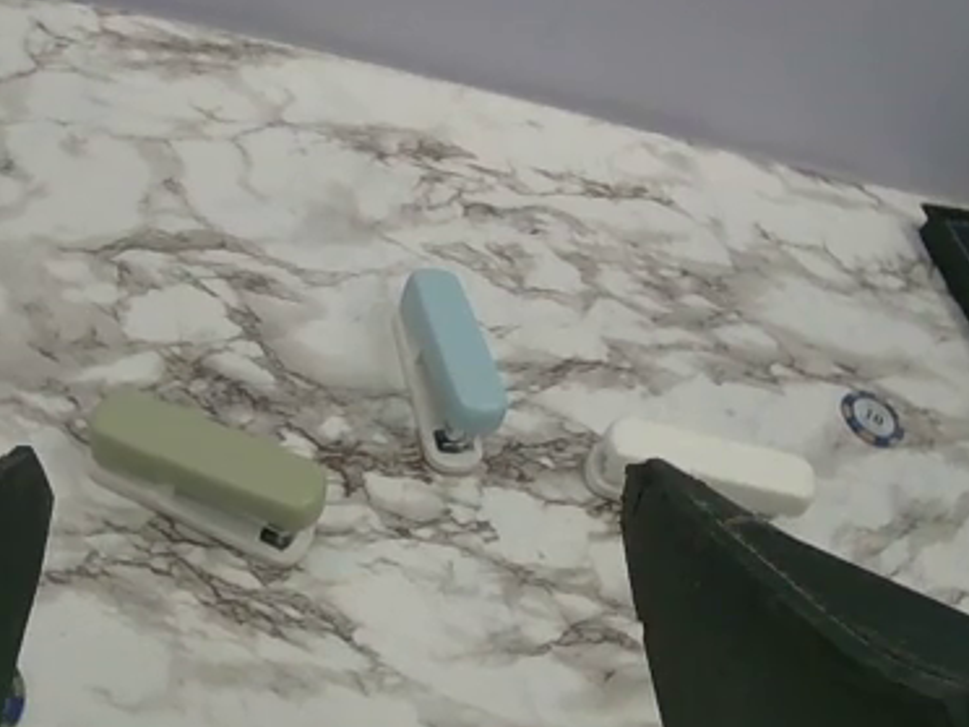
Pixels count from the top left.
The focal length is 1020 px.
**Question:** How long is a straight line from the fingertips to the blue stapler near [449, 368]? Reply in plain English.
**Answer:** My estimate: 0.338m.

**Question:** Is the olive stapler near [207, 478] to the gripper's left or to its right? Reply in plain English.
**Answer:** Left, judging by the image.

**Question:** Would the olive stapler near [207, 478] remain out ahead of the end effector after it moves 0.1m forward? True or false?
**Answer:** True.

